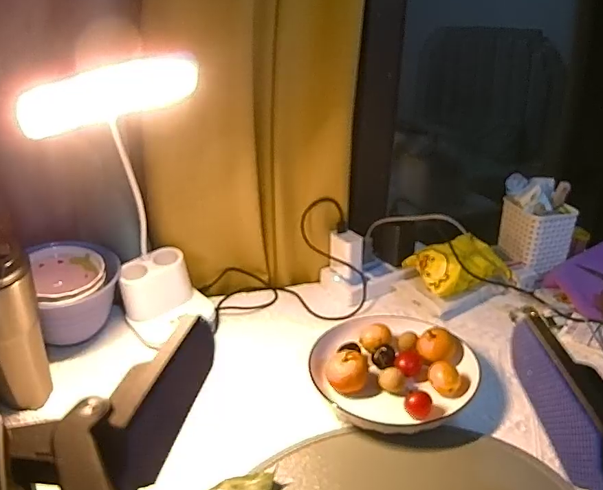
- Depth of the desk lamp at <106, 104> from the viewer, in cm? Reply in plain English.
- The distance from the camera to the desk lamp at <106, 104> is 30.0 cm.
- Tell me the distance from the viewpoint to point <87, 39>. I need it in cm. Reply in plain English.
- Measured from the camera, point <87, 39> is 39.5 cm away.
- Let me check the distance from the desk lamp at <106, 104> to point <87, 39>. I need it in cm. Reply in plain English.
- The 3D distance between the desk lamp at <106, 104> and point <87, 39> comes to 17.6 cm.
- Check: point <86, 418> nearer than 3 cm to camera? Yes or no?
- no
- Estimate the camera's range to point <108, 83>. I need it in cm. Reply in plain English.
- The camera sees point <108, 83> at a depth of 28.3 cm.
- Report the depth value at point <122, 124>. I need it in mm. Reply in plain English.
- Point <122, 124> lies at roughly 446 mm from the camera.
